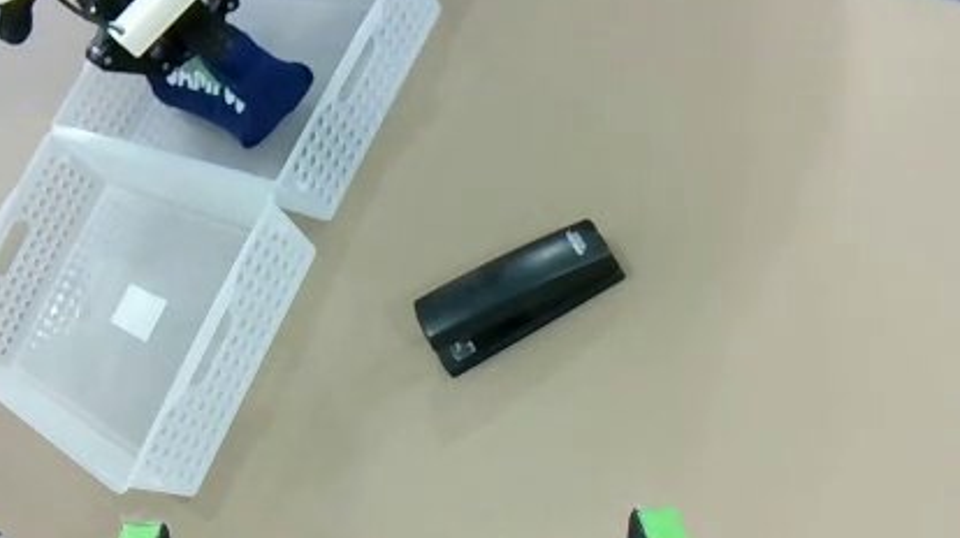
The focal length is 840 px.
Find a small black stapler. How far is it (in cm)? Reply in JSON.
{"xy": [488, 309], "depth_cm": 45.8}
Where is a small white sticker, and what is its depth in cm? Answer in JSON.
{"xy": [142, 309], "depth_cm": 64.5}
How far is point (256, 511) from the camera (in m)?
0.529
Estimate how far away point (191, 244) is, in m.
0.648
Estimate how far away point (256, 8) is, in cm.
72.4
